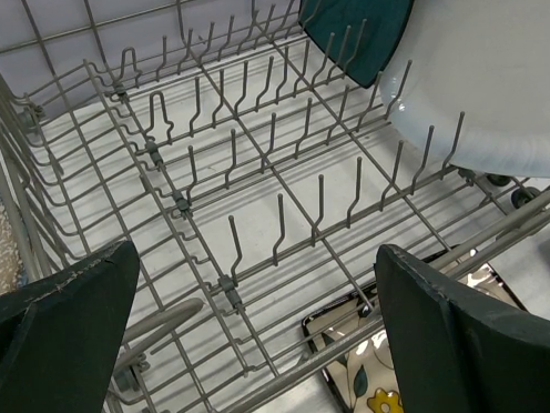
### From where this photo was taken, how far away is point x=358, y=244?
476mm

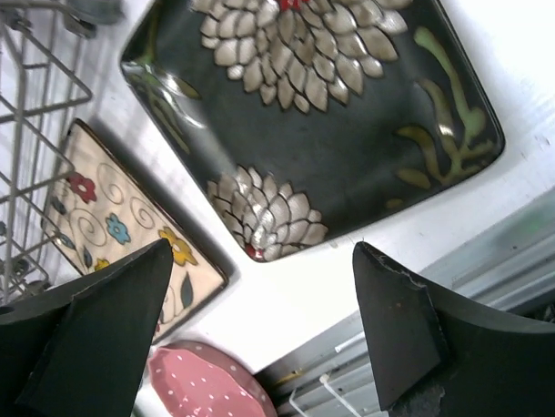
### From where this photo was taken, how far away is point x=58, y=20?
302mm

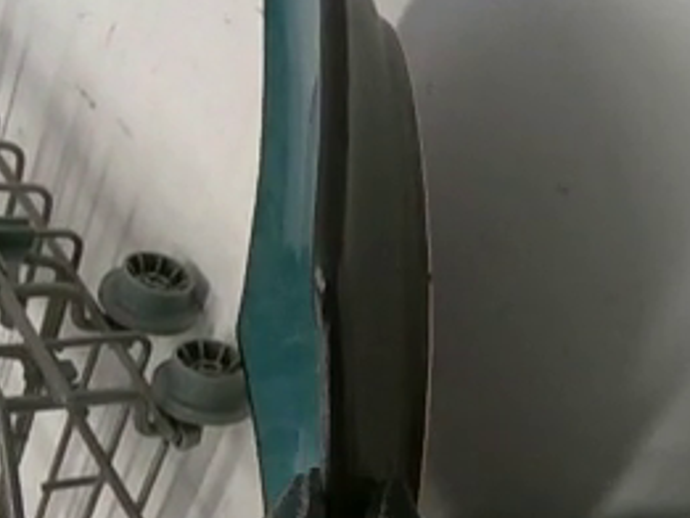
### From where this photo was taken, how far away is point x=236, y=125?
371mm

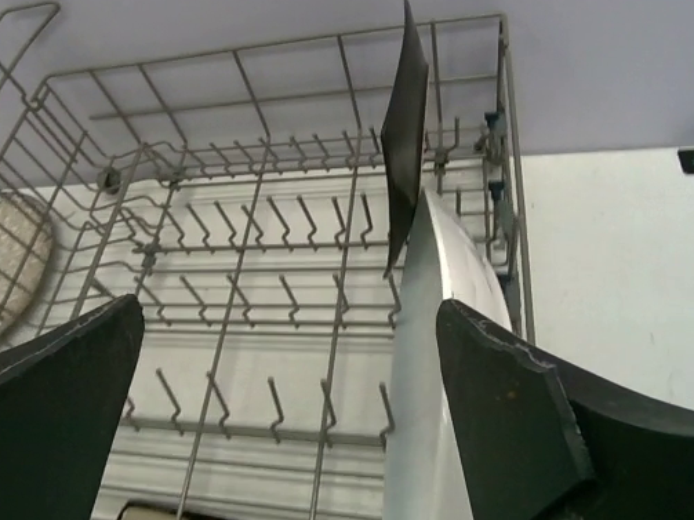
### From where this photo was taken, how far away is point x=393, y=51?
519mm

